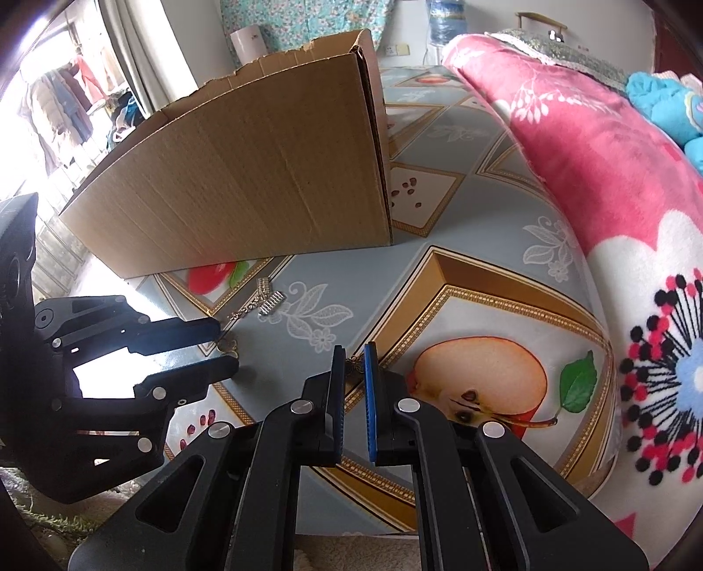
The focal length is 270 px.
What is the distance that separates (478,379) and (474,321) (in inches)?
1.11

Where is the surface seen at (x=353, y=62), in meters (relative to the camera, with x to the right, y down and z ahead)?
(-0.002, -0.080, 0.071)

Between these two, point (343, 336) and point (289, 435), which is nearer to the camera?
point (289, 435)

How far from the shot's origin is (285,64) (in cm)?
21.5

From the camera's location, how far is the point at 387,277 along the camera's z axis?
0.490 feet

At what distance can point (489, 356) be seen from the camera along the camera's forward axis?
4.25 inches

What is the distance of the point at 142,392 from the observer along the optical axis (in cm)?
8.8

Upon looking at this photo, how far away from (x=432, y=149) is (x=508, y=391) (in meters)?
0.20

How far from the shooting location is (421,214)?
167 millimetres

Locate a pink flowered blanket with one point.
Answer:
[593, 176]

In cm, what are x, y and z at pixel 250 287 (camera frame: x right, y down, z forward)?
(-7.1, -0.1, 16.8)

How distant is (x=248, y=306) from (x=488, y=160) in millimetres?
206

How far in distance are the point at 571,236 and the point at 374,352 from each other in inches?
5.77

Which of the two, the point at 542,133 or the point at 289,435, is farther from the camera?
the point at 542,133

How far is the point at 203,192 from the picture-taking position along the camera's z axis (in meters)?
0.12

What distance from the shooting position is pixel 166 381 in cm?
9.9

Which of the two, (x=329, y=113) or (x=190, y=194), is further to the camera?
(x=190, y=194)

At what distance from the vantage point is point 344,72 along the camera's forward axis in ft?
0.24
